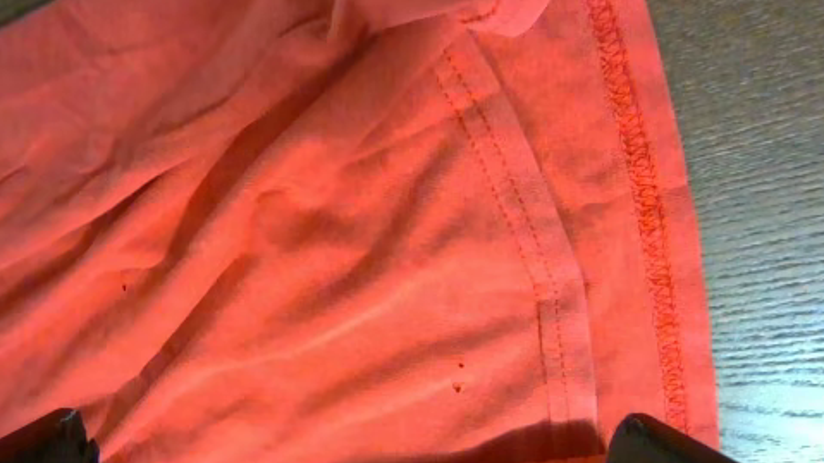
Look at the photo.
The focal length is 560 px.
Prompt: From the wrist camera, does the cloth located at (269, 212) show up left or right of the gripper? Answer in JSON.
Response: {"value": "left"}

